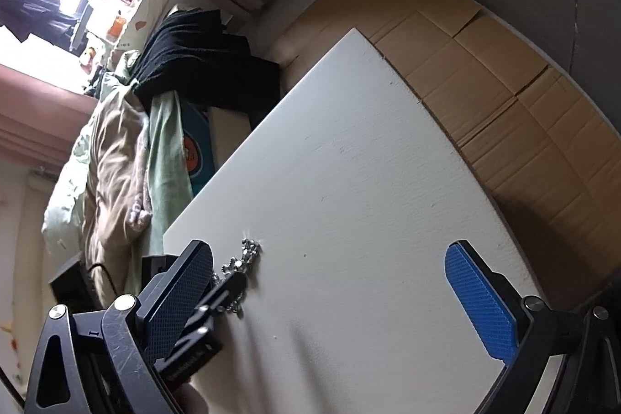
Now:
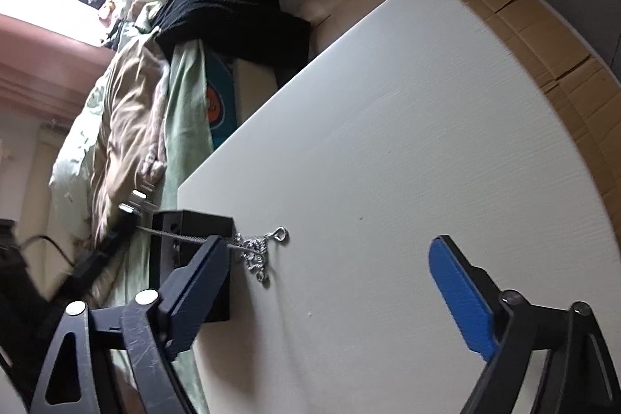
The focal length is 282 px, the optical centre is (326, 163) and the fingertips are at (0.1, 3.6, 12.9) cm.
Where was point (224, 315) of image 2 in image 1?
[217, 345]
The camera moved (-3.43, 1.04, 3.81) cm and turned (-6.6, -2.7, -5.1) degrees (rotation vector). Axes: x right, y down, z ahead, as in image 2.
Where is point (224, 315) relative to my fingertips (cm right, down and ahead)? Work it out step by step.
In image 1: (217, 345)
Lens distortion: too large to triangulate
Estimated depth ≈ 24.7 cm
Right of the camera ≈ -10.5 cm
Down from the camera ≈ 15.8 cm
Offset = (right, down, depth) - fingertips = (-10.5, 15.8, 24.7) - (0.1, 3.6, 12.9) = (-10.6, 12.2, 11.8) cm
Between the fingers? no
